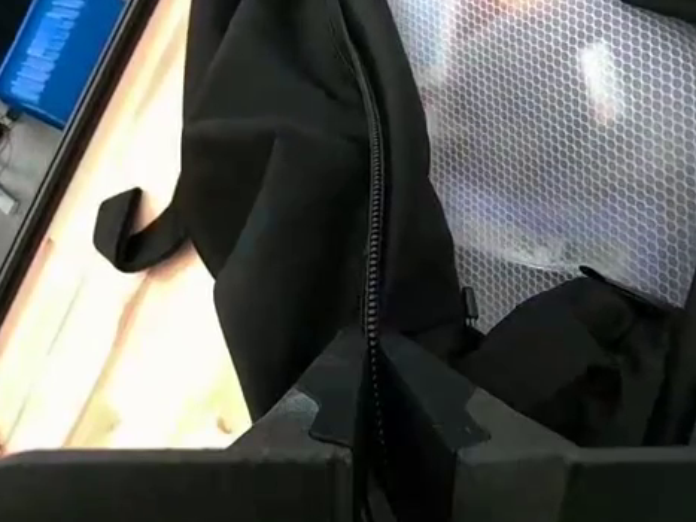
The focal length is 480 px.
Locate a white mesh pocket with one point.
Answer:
(564, 158)

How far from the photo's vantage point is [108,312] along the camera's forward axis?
0.422 meters

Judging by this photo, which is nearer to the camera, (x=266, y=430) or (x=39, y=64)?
(x=266, y=430)

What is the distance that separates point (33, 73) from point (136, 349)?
53.40 inches

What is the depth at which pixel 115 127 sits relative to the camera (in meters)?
0.492

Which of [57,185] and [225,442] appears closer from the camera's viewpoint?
[225,442]

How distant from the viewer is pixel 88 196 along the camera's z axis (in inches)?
19.06

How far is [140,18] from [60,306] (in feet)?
1.043

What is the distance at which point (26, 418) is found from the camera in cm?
43.8

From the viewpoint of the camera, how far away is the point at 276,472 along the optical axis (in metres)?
0.034

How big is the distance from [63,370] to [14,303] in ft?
0.435

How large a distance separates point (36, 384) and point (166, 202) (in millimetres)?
219

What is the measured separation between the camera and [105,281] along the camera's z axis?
43.5cm

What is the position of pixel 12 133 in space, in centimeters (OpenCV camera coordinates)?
(-184.2, -70.0, 255.8)

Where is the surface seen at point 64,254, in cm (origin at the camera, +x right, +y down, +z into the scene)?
(-28.9, -0.7, 47.8)

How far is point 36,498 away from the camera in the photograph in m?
0.034

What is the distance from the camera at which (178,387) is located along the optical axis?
0.360 metres

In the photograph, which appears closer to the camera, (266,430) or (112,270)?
(266,430)
